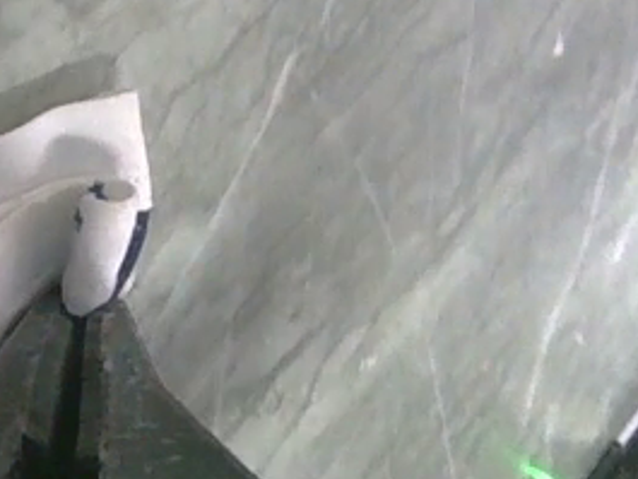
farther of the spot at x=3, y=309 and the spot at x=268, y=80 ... the spot at x=268, y=80
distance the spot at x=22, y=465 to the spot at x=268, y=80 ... 10 cm
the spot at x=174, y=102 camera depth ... 15 cm
